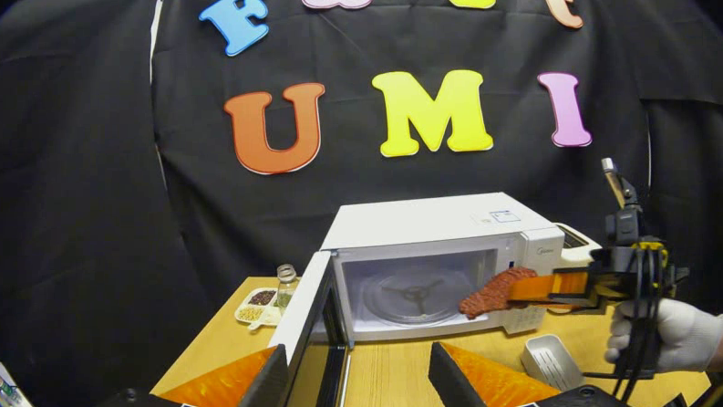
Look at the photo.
### Which would the camera see as farther away: pixel x=274, y=318 or pixel x=570, y=149? Tell me briefly.
Pixel x=570, y=149 is the farther one.

### Which is closest to the camera between pixel x=190, y=278 and pixel x=407, y=219? Tell me briefly.
It's pixel x=407, y=219.

### Q: distance between pixel x=470, y=170 and pixel x=274, y=318? Give it in meters. Tell me briefly.
Around 0.699 metres.

### the depth at pixel x=177, y=273? Give it in meters. Tell me briefly.
About 0.768 metres from the camera.

### How far back from the lens is pixel x=404, y=183? Give it in meters. Tell me briefly.
That's 0.834 metres.

